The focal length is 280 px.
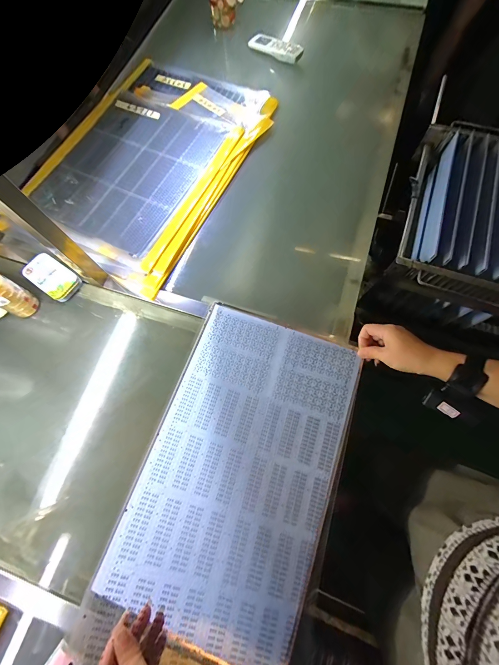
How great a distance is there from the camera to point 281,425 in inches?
18.45

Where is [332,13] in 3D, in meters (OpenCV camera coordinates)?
(0.271, -1.039, 0.896)

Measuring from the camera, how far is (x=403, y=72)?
73.5cm

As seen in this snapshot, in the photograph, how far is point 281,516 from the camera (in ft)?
1.39

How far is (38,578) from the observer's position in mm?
425

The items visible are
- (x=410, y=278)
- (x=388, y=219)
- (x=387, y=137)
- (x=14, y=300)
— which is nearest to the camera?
(x=14, y=300)

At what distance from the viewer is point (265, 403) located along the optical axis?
47.8 centimetres

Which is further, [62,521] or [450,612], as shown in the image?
[62,521]

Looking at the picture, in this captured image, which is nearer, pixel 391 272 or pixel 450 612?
pixel 450 612

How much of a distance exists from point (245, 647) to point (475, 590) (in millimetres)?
290

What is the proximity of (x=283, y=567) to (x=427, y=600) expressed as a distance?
18.4 cm

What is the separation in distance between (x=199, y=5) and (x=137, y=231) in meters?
0.94

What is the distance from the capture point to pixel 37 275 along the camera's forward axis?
1.788 feet

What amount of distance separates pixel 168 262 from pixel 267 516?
49.2 centimetres

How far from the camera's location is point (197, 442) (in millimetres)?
437

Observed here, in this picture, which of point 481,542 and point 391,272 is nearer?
point 481,542

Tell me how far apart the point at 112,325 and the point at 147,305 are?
8.0 cm

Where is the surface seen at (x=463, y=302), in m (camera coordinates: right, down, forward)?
(0.432, -0.060, 0.556)

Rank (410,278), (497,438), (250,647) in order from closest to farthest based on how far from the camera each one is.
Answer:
(250,647)
(497,438)
(410,278)

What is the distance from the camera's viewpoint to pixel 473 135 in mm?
598

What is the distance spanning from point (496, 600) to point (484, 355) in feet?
2.16

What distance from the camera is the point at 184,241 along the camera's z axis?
58.6 centimetres

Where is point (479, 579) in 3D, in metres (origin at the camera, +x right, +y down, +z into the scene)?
(0.261, 0.280, 0.312)
